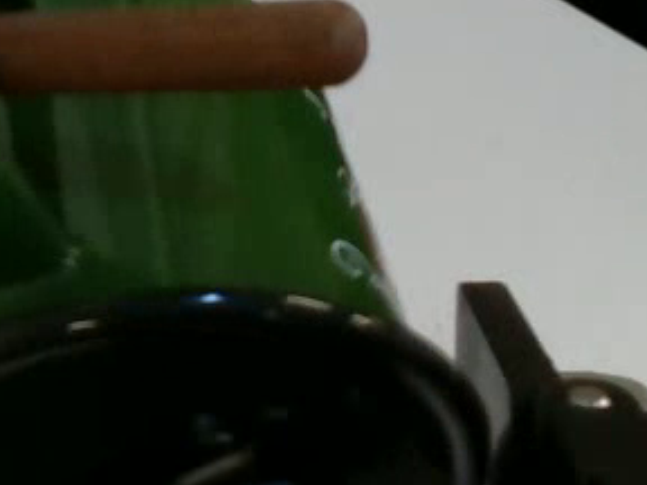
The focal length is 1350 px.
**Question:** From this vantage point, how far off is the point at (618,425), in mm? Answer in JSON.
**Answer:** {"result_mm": 135}

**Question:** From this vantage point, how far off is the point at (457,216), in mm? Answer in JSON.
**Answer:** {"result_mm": 546}

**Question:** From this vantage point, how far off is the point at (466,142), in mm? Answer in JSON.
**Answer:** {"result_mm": 571}

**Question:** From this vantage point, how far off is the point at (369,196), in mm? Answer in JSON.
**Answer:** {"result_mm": 539}

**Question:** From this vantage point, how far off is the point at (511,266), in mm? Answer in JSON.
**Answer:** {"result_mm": 541}

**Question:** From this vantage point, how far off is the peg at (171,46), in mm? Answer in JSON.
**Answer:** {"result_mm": 137}

